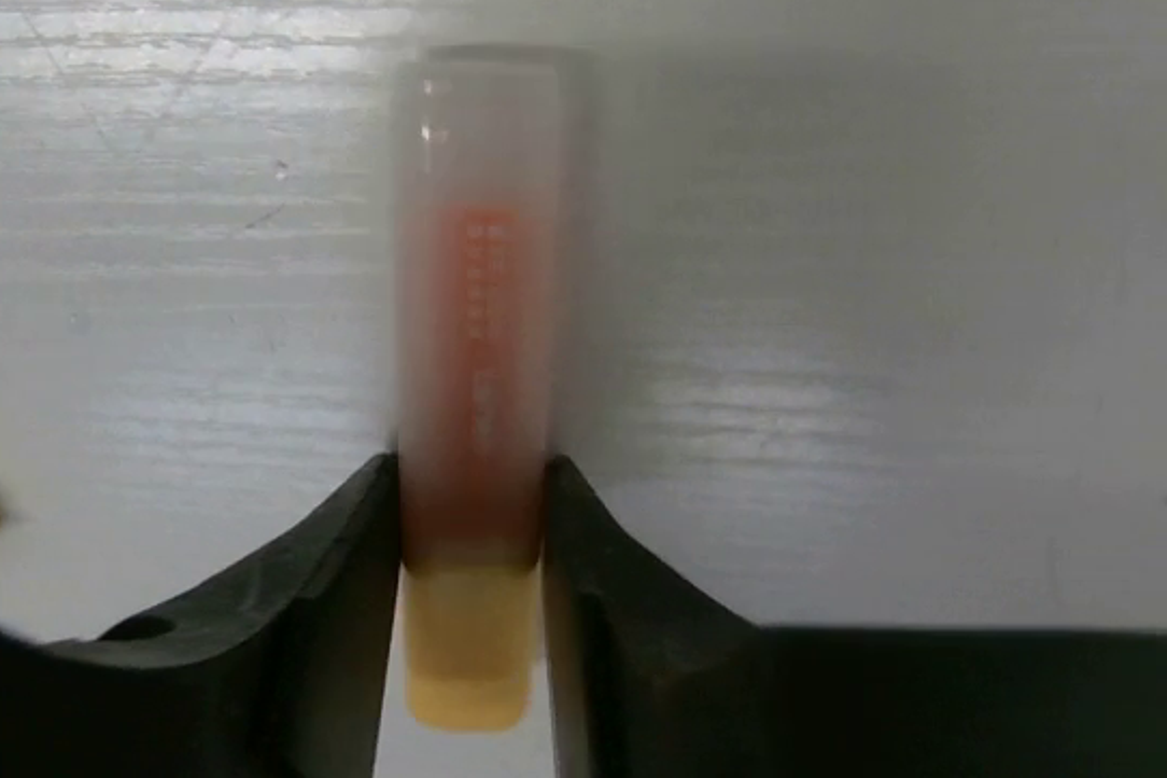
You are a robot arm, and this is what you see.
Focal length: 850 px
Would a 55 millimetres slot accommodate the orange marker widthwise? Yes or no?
Yes.
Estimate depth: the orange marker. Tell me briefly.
From the lens, the orange marker is about 116 millimetres away.
